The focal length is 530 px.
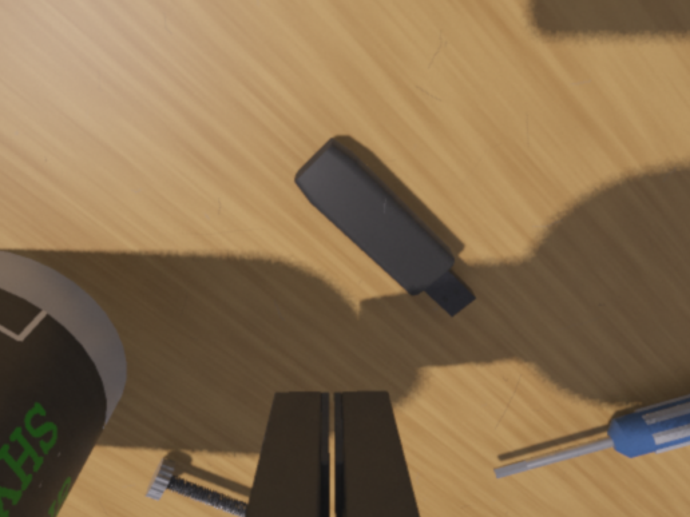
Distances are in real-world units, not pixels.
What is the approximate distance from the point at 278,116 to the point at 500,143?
0.05 metres

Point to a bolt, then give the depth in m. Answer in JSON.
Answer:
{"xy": [190, 489], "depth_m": 0.165}

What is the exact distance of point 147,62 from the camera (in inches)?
4.57

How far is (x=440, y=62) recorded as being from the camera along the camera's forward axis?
0.385 ft

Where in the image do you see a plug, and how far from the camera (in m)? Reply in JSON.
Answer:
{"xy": [381, 226], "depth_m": 0.123}

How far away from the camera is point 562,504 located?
0.18 m

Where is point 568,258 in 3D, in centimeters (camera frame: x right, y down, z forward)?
(5.9, 0.0, 13.9)

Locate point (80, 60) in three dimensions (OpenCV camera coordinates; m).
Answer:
(-0.058, -0.044, 0.116)

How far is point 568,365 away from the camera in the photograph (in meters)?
0.15

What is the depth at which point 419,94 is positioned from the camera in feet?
0.39

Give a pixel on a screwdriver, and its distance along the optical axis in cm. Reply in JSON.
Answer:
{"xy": [670, 424], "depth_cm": 15.2}

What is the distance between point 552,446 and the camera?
169mm

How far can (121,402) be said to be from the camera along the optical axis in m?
0.16

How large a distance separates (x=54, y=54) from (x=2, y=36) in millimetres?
11

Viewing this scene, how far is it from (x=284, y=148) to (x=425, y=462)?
0.11 m

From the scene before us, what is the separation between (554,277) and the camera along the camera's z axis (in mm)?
142
